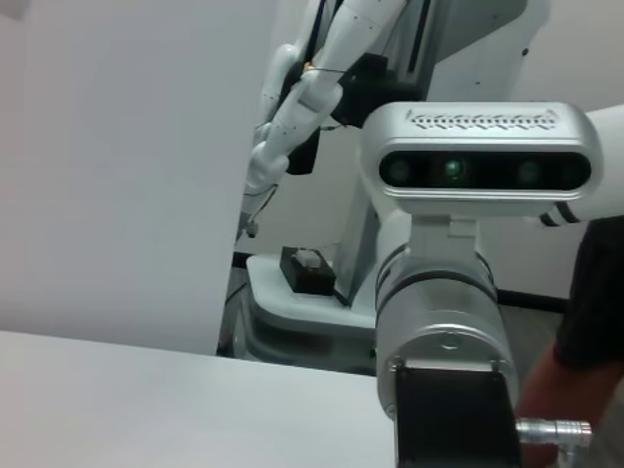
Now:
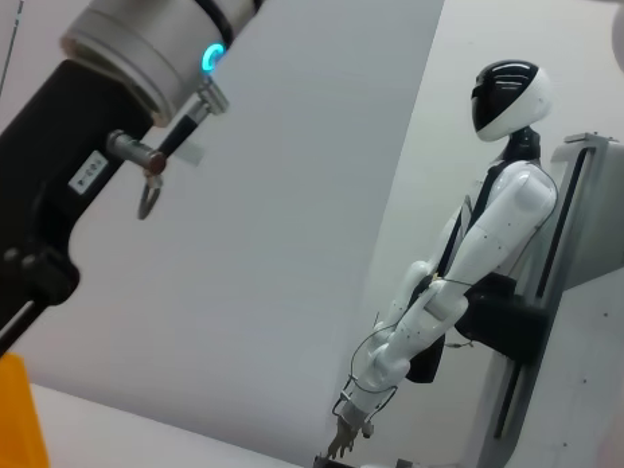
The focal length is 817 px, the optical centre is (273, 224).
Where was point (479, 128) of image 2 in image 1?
out of view
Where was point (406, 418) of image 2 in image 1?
[285, 200]
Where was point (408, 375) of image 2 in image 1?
[288, 170]
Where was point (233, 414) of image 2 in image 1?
[121, 309]
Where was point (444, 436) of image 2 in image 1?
[323, 211]
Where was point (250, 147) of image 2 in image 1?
out of view
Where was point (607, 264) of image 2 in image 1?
[477, 30]
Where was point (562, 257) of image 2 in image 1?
[433, 27]
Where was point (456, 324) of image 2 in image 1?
[332, 113]
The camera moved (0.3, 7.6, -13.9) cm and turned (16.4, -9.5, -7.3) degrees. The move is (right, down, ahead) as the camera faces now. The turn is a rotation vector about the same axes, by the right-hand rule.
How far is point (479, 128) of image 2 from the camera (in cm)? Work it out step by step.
Match in image 1: out of view, so can't triangulate
Depth by eye ≈ 206.6 cm
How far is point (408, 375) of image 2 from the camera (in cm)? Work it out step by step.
Match in image 1: (288, 170)
Lens distortion: small
Without the rotation = (288, 170) rotated by (-16.4, 9.5, 7.3) degrees = (419, 419)
Parallax in y = 419 - 375 = 44 px
Pixels from centre = 419 - 224 = 195 px
Depth = (focal length * move down - pixels from centre * move ahead) / parallax = (817 * 7.6 - 195 * (-13.9)) / 44 = (6209.2 - (-2710.5)) / 44 = 8919.7 / 44 = 202.7 cm
